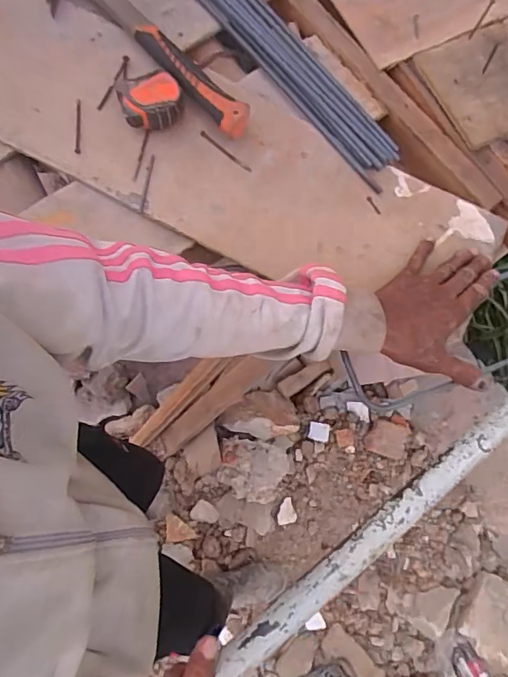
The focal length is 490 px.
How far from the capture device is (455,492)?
1.407 metres

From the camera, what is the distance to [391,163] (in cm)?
58.1

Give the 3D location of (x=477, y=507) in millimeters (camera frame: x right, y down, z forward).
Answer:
(659, 497, 1439)

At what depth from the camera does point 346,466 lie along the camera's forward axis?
1.446 meters

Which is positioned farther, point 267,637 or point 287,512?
point 287,512

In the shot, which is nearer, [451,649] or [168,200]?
[168,200]

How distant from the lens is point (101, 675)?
46.8 centimetres

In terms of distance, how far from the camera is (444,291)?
0.514 meters

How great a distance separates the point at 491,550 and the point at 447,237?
1207mm

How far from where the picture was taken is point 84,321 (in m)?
0.347

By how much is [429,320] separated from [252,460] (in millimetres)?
939

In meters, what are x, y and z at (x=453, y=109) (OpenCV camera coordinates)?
(0.249, -0.286, 0.611)

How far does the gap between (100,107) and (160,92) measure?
0.086 metres

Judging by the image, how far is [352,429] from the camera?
1.458 meters

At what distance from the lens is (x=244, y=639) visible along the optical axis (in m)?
0.427

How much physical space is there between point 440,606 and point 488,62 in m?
1.334

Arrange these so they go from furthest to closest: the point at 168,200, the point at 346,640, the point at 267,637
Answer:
1. the point at 346,640
2. the point at 168,200
3. the point at 267,637

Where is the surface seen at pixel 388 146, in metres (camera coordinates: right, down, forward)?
(0.160, -0.228, 0.581)

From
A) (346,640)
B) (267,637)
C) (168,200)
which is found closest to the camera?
(267,637)

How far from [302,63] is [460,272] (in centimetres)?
33.7

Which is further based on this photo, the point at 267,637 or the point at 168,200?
the point at 168,200

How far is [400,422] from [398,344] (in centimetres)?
104.9

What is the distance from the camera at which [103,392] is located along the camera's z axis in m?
1.400
